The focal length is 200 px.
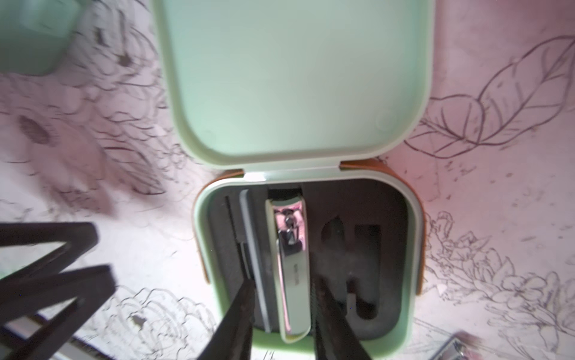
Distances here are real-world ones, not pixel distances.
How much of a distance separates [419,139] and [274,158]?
0.220 feet

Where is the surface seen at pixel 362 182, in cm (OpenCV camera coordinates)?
(3.6, 0.3, 9.0)

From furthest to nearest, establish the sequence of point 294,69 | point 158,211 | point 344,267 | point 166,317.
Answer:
1. point 166,317
2. point 158,211
3. point 344,267
4. point 294,69

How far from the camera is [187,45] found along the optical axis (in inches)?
3.68

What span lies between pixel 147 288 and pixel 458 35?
0.232 meters

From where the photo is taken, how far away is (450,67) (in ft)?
0.270

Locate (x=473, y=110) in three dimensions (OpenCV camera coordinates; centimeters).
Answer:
(8.1, -2.6, 8.6)

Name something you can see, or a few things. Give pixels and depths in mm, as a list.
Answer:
- empty recesses [367, 249]: 101 mm
- black tray [393, 224]: 94 mm
- hinge [292, 171]: 90 mm
- open case [292, 78]: 84 mm
- nail clipper [290, 265]: 101 mm
- flat grey strip [251, 233]: 104 mm

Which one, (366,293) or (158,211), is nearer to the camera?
(366,293)

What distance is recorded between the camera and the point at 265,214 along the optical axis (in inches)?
3.95

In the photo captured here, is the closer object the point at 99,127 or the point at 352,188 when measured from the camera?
the point at 352,188

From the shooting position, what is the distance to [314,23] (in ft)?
0.256

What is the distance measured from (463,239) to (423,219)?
3.7 centimetres

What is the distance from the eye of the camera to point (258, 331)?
0.126 metres

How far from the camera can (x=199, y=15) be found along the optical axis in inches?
3.44

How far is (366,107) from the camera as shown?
8.4 centimetres

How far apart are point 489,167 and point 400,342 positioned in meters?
0.094

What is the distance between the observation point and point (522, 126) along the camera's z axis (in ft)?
0.277
